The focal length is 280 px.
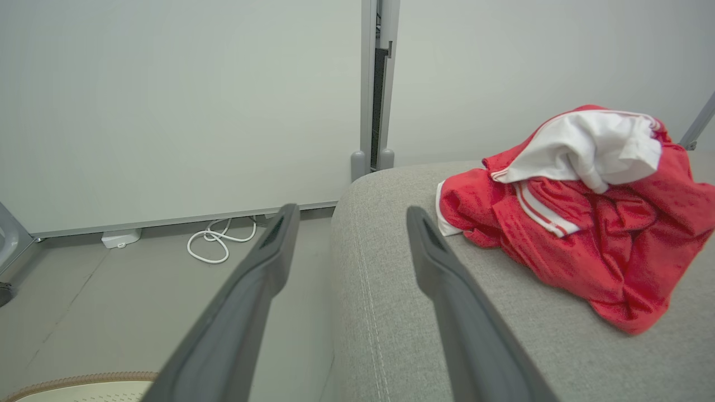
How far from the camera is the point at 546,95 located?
0.689 metres

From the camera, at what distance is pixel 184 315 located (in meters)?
0.607

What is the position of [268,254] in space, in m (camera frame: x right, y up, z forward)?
(-0.026, -0.017, 0.082)

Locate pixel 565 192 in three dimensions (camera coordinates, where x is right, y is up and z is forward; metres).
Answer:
(0.174, 0.005, 0.222)

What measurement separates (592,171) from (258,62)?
581 millimetres

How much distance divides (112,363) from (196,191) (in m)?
0.406

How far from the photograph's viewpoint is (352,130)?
0.681m

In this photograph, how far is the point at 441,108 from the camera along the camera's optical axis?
678mm

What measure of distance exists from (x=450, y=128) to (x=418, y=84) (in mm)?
155

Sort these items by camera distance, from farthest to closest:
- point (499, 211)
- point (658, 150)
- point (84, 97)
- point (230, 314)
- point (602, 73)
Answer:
point (602, 73) → point (84, 97) → point (499, 211) → point (658, 150) → point (230, 314)

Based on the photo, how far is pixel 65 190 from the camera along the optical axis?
0.646 meters

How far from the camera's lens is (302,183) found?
2.468 feet

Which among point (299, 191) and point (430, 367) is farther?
point (299, 191)

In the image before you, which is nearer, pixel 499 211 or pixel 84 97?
pixel 499 211

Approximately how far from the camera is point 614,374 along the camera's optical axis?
0.604 feet

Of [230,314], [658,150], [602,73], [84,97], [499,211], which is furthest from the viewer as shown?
[602,73]

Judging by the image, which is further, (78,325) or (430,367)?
(78,325)

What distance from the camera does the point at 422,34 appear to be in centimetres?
56.8

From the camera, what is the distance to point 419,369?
20.8 centimetres

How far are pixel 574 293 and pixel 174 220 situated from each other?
2.868 feet

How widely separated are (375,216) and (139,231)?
2.678 ft

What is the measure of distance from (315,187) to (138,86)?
0.448 meters

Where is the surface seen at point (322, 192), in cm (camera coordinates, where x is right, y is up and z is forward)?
(-9.6, 1.7, 78.3)
